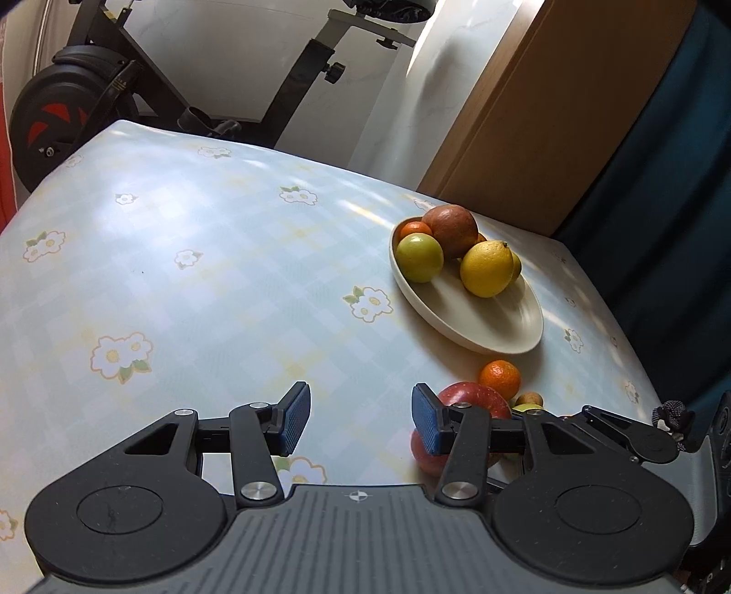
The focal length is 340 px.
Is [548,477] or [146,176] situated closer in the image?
[548,477]

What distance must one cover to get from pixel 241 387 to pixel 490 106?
50.9cm

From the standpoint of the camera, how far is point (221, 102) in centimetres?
84.0

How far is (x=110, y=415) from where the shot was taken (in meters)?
0.158

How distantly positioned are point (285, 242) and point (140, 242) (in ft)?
0.442

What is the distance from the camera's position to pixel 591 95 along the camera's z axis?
15.56 inches

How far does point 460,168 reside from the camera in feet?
1.689

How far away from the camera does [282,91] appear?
2.082ft

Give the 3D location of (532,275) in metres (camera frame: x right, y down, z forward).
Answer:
(0.262, -0.051, 0.470)

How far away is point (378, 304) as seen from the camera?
1.000 ft

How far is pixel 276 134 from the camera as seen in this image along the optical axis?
2.362 feet

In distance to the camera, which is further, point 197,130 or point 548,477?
point 197,130

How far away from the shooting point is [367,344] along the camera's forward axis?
0.270 m

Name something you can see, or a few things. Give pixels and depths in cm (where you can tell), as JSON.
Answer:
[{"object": "wooden panel", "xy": [548, 114], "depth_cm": 43.4}, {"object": "apple", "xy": [475, 398]}]

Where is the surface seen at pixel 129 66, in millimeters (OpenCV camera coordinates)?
(-509, -540, 480)

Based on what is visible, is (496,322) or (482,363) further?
(496,322)

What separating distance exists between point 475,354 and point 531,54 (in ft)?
1.469

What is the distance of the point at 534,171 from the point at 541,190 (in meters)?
0.053
